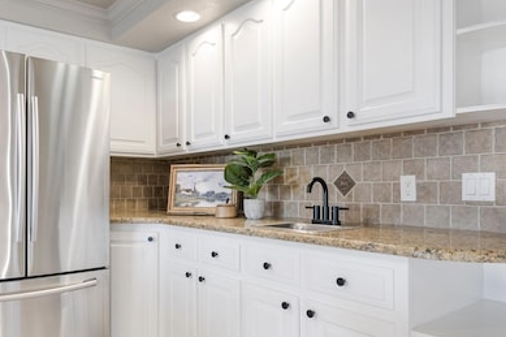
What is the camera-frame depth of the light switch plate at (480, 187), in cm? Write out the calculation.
Opposite edges: (461, 187), (495, 187)
Real span across the line of sight ~ 14.0 cm
Apparent span = 495 - 461 = 34 px
Focal length ~ 400 px
Distance from the camera = focal length * real span / apparent span = 400 * 14.0 / 34 = 164.7 cm
